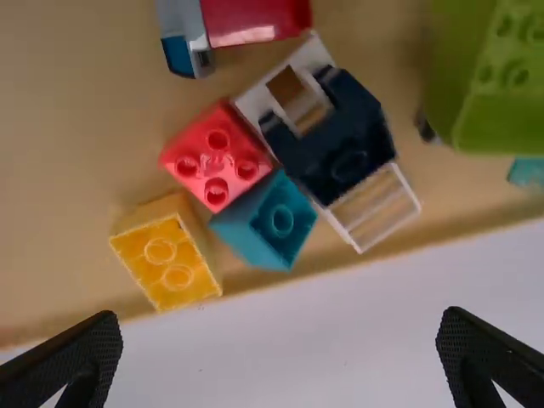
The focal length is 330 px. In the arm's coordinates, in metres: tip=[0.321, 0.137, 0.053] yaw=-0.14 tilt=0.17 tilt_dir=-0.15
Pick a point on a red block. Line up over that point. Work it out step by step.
Red block: at (216, 157)
Where the gripper would land: (259, 237)
Error right in the picture ~ -0.016 m
Error up in the picture ~ 0.033 m
Picture right, in the arm's axes = (cos(yaw), sin(yaw)) = (cos(-0.14), sin(-0.14)) = (0.990, -0.140)
Picture up, in the arm's axes = (-sin(yaw), cos(yaw)) = (0.140, 0.990)
Move = error right * picture right + error up * picture up = -0.016 * (0.990, -0.140) + 0.033 * (0.140, 0.990) = (-0.011, 0.035) m
New position = tip + move = (0.321, 0.137) + (-0.011, 0.035) = (0.310, 0.172) m
Length of the move = sqrt((-0.011)**2 + 0.035**2) = 0.037 m
Lined up before the move (within 0.02 m)? 0.037 >= 0.02, so no
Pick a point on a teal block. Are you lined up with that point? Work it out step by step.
Teal block: at (267, 225)
Where the gripper would land: (259, 237)
Error right in the picture ~ 0.004 m
Error up in the picture ~ 0.002 m
Picture right, in the arm's axes = (cos(yaw), sin(yaw)) = (cos(-0.14), sin(-0.14)) = (0.990, -0.140)
Picture up, in the arm's axes = (-sin(yaw), cos(yaw)) = (0.140, 0.990)
Move = error right * picture right + error up * picture up = 0.004 * (0.990, -0.140) + 0.002 * (0.140, 0.990) = (0.004, 0.001) m
New position = tip + move = (0.321, 0.137) + (0.004, 0.001) = (0.325, 0.138) m
Length of the move = sqrt(0.004**2 + 0.001**2) = 0.004 m
Lined up (within 0.02 m)? 0.004 < 0.02, so yes
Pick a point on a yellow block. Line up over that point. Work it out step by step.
Yellow block: at (159, 240)
Where the gripper would land: (259, 237)
Error right in the picture ~ -0.043 m
Error up in the picture ~ -0.003 m
Picture right, in the arm's axes = (cos(yaw), sin(yaw)) = (cos(-0.14), sin(-0.14)) = (0.990, -0.140)
Picture up, in the arm's axes = (-sin(yaw), cos(yaw)) = (0.140, 0.990)
Move = error right * picture right + error up * picture up = -0.043 * (0.990, -0.140) + (-0.003) * (0.140, 0.990) = (-0.043, 0.003) m
New position = tip + move = (0.321, 0.137) + (-0.043, 0.003) = (0.278, 0.140) m
Length of the move = sqrt((-0.043)**2 + 0.003**2) = 0.043 m
Lined up before the move (within 0.02 m)? 0.043 >= 0.02, so no
